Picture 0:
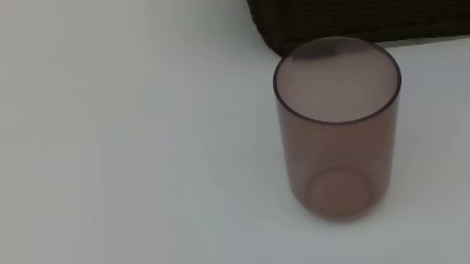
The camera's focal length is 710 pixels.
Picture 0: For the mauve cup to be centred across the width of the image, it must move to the left.
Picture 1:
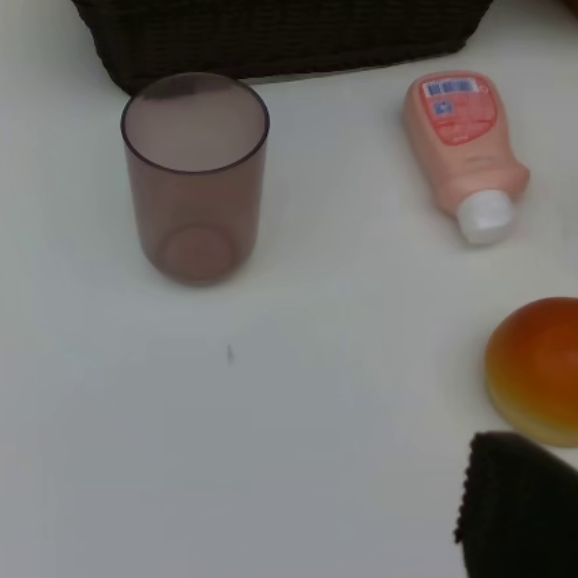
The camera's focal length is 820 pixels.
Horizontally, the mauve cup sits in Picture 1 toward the left.
